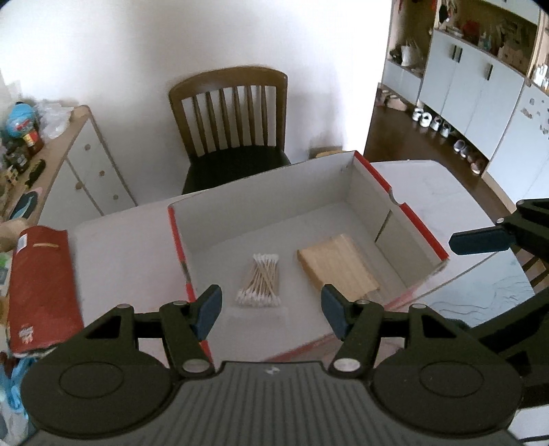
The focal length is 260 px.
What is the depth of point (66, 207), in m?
0.572
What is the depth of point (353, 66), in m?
0.952
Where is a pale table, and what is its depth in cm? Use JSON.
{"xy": [120, 240], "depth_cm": 40.9}
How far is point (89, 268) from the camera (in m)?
0.374
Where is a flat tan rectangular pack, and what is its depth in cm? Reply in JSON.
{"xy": [336, 266], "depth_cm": 33.8}
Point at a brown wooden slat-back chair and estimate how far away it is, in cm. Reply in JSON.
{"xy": [233, 137], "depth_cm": 107.2}
